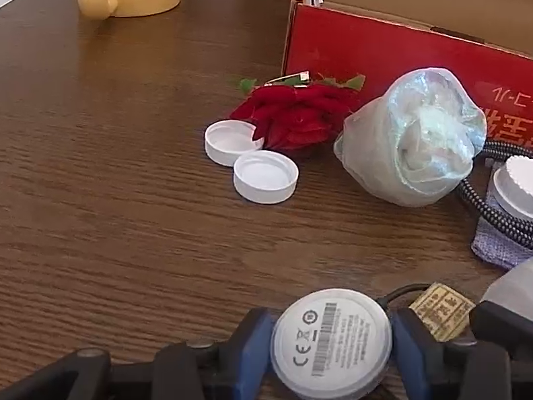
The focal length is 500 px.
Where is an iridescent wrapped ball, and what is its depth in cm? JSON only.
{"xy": [414, 139], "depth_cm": 21.2}
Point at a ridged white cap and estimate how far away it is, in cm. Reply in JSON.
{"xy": [528, 186], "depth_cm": 25.1}
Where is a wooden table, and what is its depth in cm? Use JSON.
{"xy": [33, 220], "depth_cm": 19.0}
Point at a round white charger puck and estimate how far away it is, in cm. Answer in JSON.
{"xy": [331, 345], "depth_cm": 14.3}
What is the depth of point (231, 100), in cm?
29.5
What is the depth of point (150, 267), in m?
0.19
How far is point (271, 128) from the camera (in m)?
0.24
